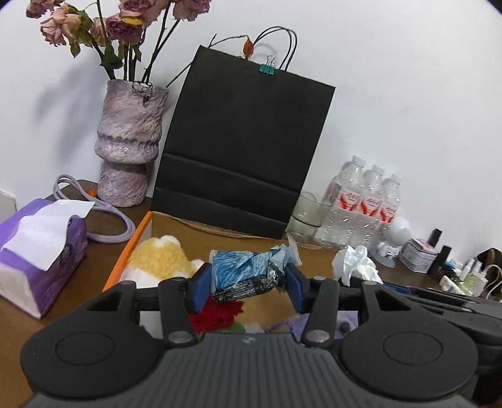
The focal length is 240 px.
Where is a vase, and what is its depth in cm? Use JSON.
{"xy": [129, 128], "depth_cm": 34.5}
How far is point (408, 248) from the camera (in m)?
0.60
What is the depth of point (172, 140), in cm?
37.1
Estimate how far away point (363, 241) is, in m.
0.56
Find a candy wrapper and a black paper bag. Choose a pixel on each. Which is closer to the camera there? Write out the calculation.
Candy wrapper: at (241, 274), depth ≈ 13.8 cm
Black paper bag: at (244, 132), depth ≈ 37.9 cm
Comparison: 13.8 < 37.9
Closer: candy wrapper
